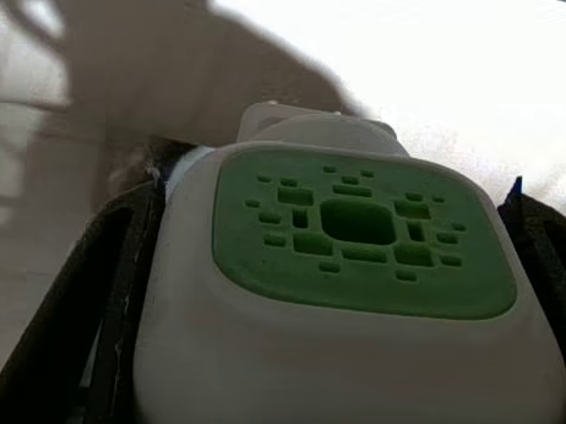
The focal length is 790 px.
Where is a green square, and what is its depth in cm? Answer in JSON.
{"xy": [346, 232], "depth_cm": 9.2}
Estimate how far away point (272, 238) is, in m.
0.09
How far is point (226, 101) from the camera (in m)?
0.28
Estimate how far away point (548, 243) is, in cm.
9.9
